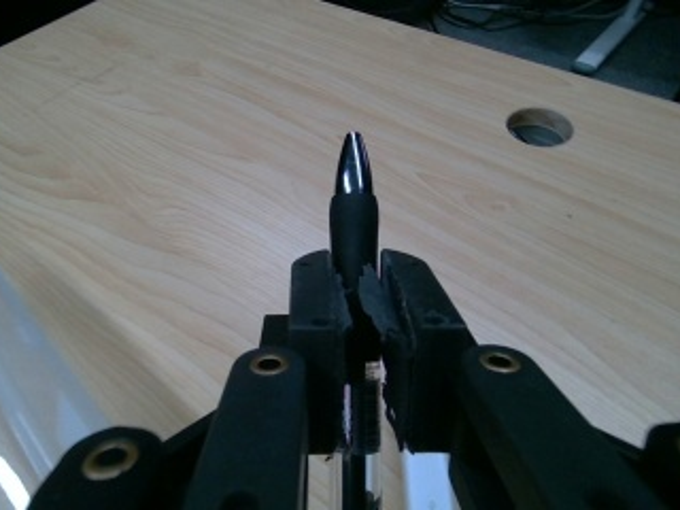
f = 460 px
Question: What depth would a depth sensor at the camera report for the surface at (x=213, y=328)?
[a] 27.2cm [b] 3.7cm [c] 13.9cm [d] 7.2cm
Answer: a

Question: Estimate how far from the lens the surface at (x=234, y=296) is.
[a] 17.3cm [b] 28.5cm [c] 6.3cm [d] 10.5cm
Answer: b

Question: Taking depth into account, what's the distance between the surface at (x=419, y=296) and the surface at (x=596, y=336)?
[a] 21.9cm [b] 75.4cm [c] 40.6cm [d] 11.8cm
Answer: a

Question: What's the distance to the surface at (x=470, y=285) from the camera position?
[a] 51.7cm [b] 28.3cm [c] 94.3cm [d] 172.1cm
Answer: b

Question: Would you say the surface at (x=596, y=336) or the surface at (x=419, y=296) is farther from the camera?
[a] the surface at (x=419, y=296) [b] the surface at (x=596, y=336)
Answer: b

